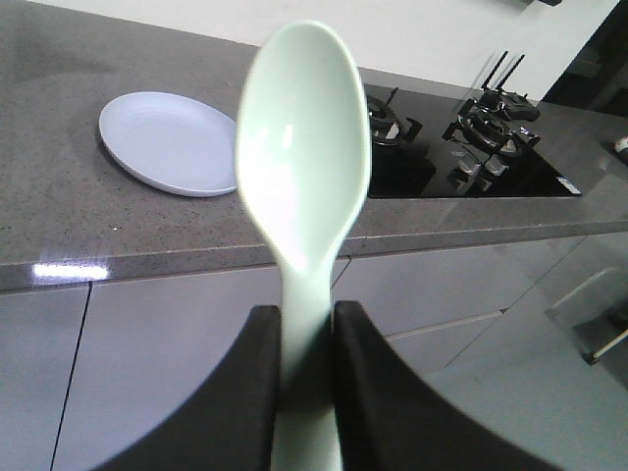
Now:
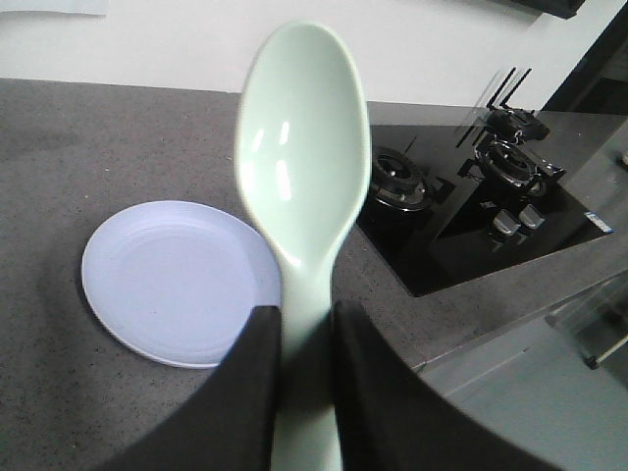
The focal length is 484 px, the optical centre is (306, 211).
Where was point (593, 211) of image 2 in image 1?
[566, 177]
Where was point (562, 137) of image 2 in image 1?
[556, 123]
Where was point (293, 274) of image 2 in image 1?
moved
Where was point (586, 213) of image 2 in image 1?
[558, 177]
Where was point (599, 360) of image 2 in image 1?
[596, 355]
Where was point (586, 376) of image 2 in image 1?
[584, 371]
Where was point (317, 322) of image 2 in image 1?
moved
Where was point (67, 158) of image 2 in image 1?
[98, 62]
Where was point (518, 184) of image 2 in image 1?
[493, 145]
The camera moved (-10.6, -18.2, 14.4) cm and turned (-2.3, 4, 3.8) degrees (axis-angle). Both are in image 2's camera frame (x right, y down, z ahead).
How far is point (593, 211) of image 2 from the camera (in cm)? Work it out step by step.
In image 1: (566, 177)
Lens distortion: small
Corrected for the turn = (566, 177) rotated by (2.3, -4, -3.8) degrees = (522, 143)
Parallax in x = 522 - 593 = -71 px
Pixels from centre = 522 - 306 = 216 px
Depth = (focal length * move right - pixels from centre * move ahead) / parallax = (484 * (-10.6) - 216 * 14.4) / (-71) = (-5130.4 - 3110.4) / (-71) = -8240.8 / (-71) = 116.1 cm
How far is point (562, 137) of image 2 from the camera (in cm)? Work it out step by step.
In image 1: (556, 123)
Lens distortion: small
Corrected for the turn = (556, 123) rotated by (2.3, -4, -3.8) degrees = (510, 91)
Parallax in x = 510 - 562 = -52 px
Pixels from centre = 510 - 306 = 204 px
Depth = (focal length * move right - pixels from centre * move ahead) / parallax = (484 * (-10.6) - 204 * 14.4) / (-52) = (-5130.4 - 2937.6) / (-52) = -8068 / (-52) = 155.2 cm
